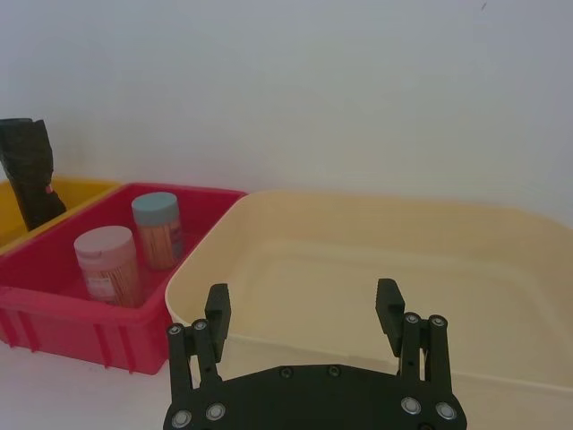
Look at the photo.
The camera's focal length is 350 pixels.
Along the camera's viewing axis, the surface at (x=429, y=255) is 43.2 centimeters out.
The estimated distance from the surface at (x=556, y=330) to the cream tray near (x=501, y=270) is 9.3 centimeters.
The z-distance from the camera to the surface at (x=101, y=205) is 43.2 centimeters.
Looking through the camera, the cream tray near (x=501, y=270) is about 41.2 centimeters away.
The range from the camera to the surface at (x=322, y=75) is 39.9 centimeters.
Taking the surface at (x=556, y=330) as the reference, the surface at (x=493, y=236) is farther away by 7.8 centimeters.
